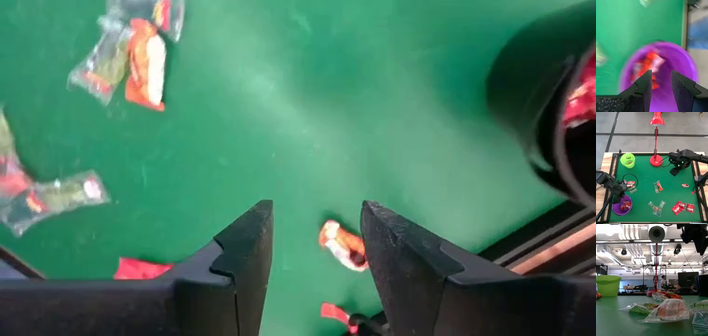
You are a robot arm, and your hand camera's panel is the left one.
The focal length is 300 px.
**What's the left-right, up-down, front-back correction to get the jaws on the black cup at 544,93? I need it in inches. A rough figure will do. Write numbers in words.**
five inches right, one inch up and three inches forward

